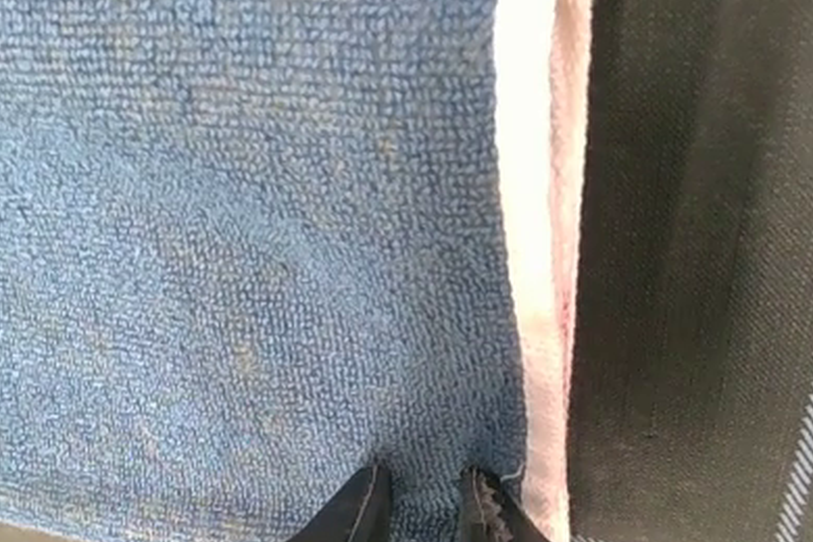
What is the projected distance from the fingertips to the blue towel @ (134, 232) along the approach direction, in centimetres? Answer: roughly 2.4 cm
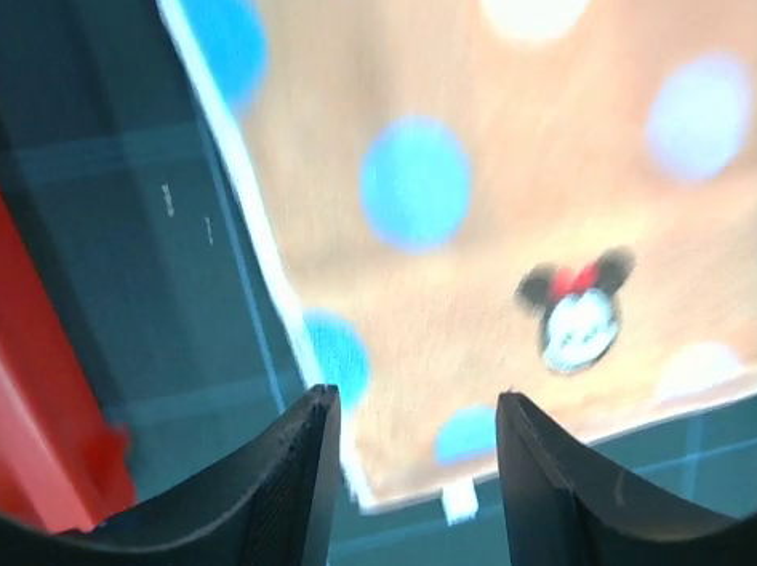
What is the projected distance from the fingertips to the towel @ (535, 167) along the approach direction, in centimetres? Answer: roughly 12.5 cm
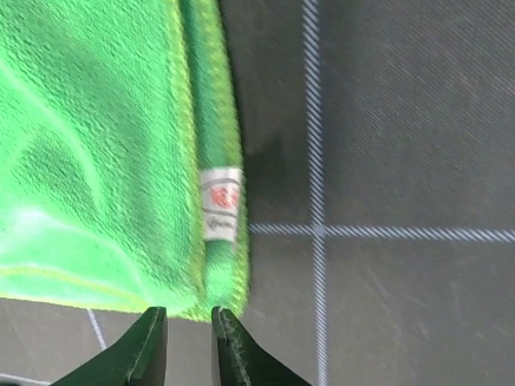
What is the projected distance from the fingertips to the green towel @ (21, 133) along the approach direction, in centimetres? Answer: roughly 4.8 cm
